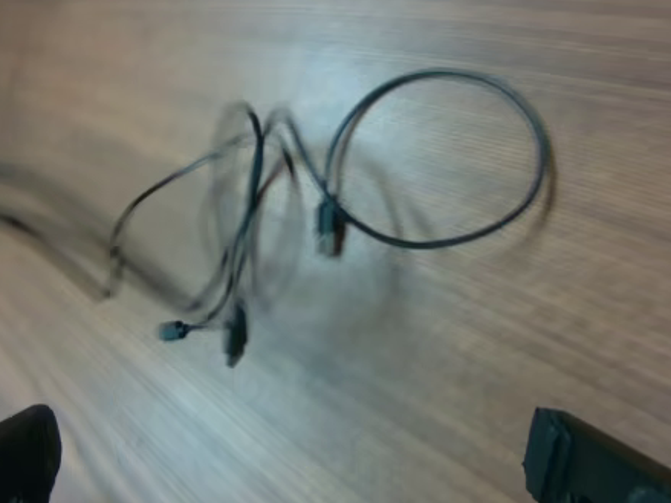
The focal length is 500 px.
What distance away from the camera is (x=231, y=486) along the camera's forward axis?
0.313m

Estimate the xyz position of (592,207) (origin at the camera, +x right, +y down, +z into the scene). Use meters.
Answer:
(0.114, -0.020, 0.228)

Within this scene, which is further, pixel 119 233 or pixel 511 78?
pixel 119 233

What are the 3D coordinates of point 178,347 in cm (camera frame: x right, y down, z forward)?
(-11.2, 6.8, 34.6)

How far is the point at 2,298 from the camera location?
0.471m

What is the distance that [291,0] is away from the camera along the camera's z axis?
0.321 m

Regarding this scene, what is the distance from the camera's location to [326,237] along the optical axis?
29.3 cm

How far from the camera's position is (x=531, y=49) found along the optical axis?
0.808 feet

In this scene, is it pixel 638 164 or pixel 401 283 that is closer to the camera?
pixel 638 164

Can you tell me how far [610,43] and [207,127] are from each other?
246 millimetres

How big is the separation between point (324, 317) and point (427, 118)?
124mm

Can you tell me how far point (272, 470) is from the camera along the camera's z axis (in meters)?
0.298

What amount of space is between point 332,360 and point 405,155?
122 millimetres

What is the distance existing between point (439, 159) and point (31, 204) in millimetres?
398

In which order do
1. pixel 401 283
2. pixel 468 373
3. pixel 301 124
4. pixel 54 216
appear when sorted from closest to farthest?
pixel 468 373 < pixel 401 283 < pixel 301 124 < pixel 54 216

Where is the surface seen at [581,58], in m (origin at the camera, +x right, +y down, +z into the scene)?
(0.113, -0.089, 0.235)

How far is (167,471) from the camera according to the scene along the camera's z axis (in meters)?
0.341

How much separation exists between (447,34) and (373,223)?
0.354 ft

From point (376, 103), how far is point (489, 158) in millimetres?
73

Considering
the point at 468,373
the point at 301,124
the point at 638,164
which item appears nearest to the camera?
the point at 638,164

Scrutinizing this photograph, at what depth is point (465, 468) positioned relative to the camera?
244mm

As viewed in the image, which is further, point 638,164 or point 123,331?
point 123,331

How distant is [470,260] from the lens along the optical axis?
0.826 ft
